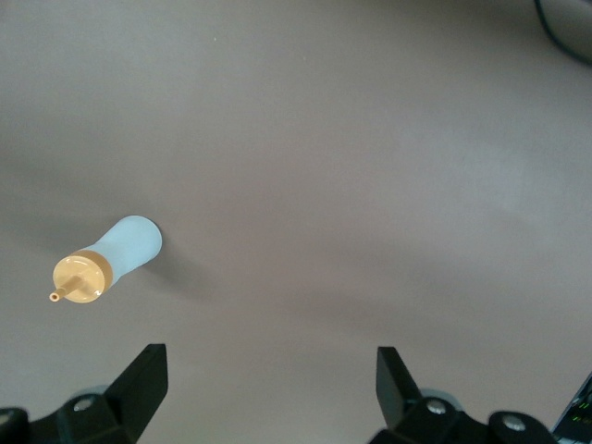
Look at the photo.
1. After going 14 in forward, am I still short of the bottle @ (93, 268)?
nope
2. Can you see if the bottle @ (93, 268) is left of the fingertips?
yep
